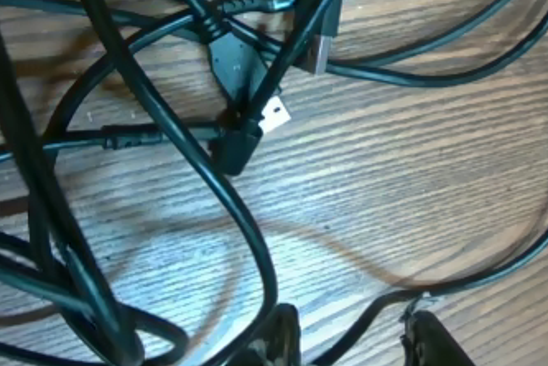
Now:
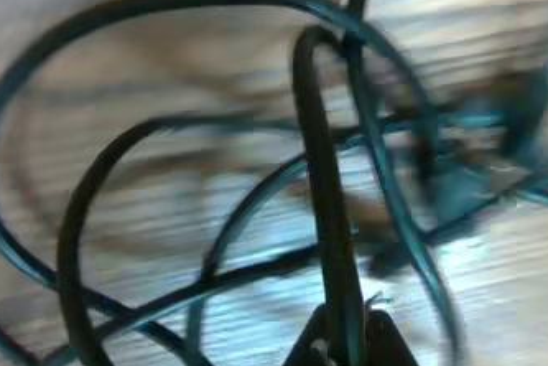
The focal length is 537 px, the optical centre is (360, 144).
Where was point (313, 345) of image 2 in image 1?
on the gripper
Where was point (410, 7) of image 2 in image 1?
out of view
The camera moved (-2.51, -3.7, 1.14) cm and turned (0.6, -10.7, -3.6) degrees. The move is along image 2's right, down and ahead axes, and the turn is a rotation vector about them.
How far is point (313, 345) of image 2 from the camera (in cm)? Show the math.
In image 1: it moves with the camera, so can't triangulate
Estimated depth ≈ 7.6 cm
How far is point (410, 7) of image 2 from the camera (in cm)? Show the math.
In image 1: out of view, so can't triangulate
Estimated depth ≈ 15.7 cm
